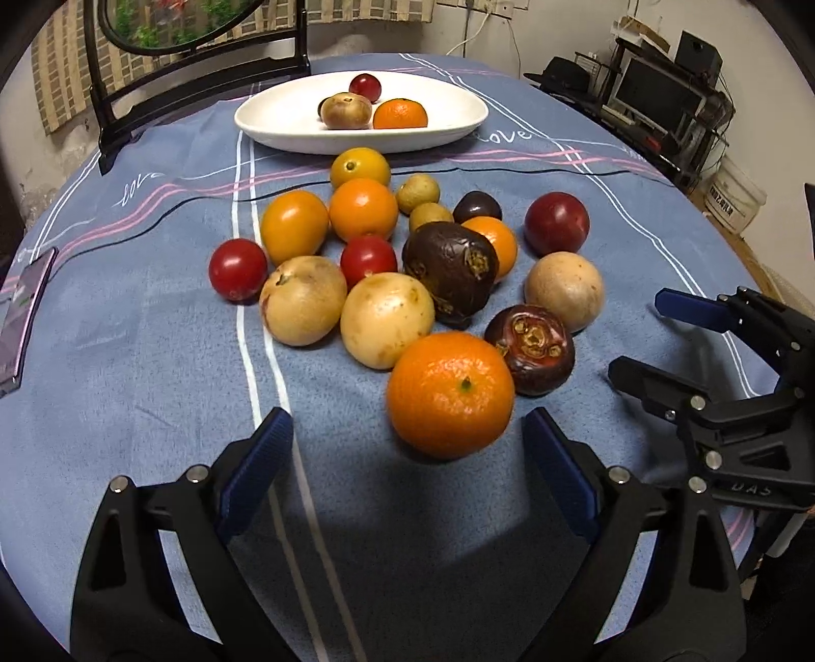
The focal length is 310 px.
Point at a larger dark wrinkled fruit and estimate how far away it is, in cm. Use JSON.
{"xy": [454, 260], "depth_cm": 11.9}
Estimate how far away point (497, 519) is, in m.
0.098
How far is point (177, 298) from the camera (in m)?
0.140
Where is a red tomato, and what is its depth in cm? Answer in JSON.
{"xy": [239, 270], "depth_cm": 13.0}
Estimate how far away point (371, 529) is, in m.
0.094
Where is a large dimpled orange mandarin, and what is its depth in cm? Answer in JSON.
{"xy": [451, 389], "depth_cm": 9.2}
